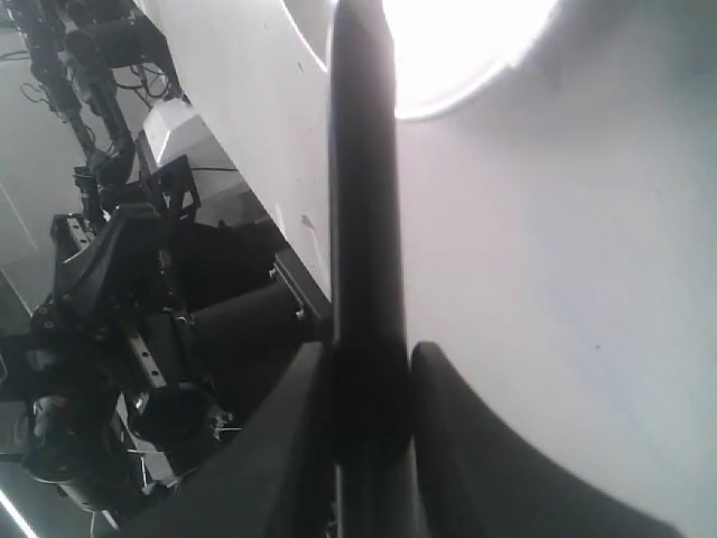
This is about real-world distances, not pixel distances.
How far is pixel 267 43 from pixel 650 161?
0.315 meters

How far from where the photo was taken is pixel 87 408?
0.402 metres

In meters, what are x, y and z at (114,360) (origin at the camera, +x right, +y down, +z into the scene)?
(-0.172, 0.082, 0.395)

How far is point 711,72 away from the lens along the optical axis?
0.105 metres

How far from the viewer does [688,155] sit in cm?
11.4

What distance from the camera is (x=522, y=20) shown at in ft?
0.467

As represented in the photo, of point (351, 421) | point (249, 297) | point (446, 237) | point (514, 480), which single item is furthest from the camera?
point (249, 297)

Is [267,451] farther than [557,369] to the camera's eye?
No

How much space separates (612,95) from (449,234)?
0.325 feet

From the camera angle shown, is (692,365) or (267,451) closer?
(267,451)

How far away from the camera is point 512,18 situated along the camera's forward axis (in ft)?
0.476

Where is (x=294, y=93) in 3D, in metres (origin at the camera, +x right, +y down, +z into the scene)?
(-0.041, -0.098, 0.360)

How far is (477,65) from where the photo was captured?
0.533 ft

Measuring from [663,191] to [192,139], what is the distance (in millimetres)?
1383

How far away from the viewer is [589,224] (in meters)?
0.146

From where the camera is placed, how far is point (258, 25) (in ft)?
1.286

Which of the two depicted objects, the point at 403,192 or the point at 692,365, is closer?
the point at 692,365

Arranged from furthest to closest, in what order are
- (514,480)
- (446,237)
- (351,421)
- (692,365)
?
(446,237), (692,365), (351,421), (514,480)

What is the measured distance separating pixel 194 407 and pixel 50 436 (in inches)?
3.87

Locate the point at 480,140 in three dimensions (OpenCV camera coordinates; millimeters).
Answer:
(40, -34, 181)

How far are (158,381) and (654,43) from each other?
15.23 inches

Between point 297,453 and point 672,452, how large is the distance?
11.6 cm

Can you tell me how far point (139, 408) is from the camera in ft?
1.351
